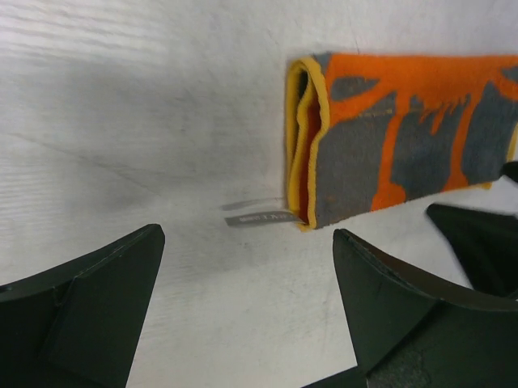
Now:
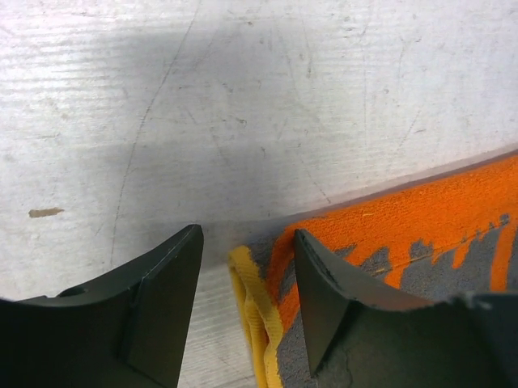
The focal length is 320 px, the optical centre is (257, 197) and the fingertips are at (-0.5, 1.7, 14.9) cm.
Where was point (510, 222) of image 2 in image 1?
[471, 101]
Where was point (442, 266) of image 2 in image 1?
[425, 127]
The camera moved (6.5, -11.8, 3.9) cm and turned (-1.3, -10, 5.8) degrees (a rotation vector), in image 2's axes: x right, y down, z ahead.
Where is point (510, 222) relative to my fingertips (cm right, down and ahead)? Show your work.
In image 1: (471, 101)
Lens distortion: small
With the camera's turn undone = (471, 101) rotated by (1.3, 10, -5.8) degrees = (552, 50)
Shift in y = 50 - 222 = -172 px
Pixels from centre = 50 - 197 = -147 px
Depth = (focal length * move down - pixels from centre * move ahead) / shift = (320 * (-11.8) - (-147) * 3.9) / (-172) = (-3776 - (-573.3)) / (-172) = -3202.7 / (-172) = 18.6 cm
Right of the camera ~ 14.9 cm
Down from the camera ~ 1.5 cm
From the fingertips = (right, down, depth) - fingertips = (14.9, 1.5, 18.6) - (-0.5, 1.7, 14.9) = (15.4, -0.2, 3.7) cm
Between the fingers? no
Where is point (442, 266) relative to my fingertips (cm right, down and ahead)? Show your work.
In image 1: (425, 127)
Lens distortion: small
With the camera's turn undone = (425, 127) rotated by (1.3, 10, -5.8) degrees = (496, 89)
Shift in y = 89 - 266 = -177 px
Pixels from centre = 89 - 197 = -108 px
Depth = (focal length * move down - pixels from centre * move ahead) / shift = (320 * (-11.8) - (-108) * 3.9) / (-177) = (-3776 - (-421.2)) / (-177) = -3354.8 / (-177) = 19.0 cm
Right of the camera = (x - centre x) * depth / focal length = (442 - 257) * 19.0 / 320 = 11.0 cm
Down from the camera = (y - centre y) * depth / focal length = (266 - 197) * 19.0 / 320 = 4.1 cm
From the fingertips = (right, down, depth) - fingertips = (11.0, 4.1, 19.0) - (-0.5, 1.7, 14.9) = (11.5, 2.4, 4.1) cm
Between the fingers? no
